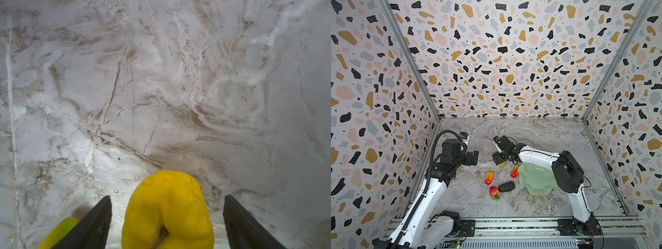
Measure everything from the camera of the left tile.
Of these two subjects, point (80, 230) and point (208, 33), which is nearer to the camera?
point (80, 230)

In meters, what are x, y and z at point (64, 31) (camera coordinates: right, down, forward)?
(-0.132, -0.114, 0.183)

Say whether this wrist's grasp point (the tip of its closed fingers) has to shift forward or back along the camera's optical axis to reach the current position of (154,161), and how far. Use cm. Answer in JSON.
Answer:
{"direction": "forward", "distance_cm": 5.6}

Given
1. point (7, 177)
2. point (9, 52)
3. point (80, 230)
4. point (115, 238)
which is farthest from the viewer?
point (9, 52)

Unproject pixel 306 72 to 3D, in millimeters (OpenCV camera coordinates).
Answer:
(151, -52, 144)

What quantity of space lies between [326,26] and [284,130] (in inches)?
4.73

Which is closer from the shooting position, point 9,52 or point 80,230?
point 80,230

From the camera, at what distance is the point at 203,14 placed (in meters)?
0.165

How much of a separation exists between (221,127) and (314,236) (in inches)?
4.85

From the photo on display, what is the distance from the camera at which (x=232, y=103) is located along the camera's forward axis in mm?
149

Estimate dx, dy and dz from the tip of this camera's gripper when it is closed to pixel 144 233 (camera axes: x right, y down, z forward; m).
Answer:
(-0.013, 0.010, -0.012)

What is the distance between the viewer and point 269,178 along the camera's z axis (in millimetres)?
136

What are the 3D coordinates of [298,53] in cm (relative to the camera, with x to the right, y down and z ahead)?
(14.5, -7.3, 14.8)

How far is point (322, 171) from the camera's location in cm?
13.2

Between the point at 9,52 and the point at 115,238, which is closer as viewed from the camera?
the point at 115,238

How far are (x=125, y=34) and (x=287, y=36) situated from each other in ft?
0.617

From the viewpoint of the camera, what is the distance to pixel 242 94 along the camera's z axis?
149mm

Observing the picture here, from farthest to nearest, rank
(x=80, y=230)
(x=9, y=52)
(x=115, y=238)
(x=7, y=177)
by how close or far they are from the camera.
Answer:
1. (x=9, y=52)
2. (x=7, y=177)
3. (x=115, y=238)
4. (x=80, y=230)

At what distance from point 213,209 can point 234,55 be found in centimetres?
15.6

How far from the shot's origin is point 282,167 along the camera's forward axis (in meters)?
0.136

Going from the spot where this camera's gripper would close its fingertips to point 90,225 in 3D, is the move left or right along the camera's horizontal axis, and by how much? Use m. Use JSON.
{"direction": "left", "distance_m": 0.038}

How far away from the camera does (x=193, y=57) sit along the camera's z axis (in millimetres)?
160

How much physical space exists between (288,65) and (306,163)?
96mm

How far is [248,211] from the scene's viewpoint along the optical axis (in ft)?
0.441

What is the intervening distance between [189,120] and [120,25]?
0.463ft

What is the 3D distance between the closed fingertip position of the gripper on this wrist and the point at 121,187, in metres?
0.074

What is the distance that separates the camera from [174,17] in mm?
169
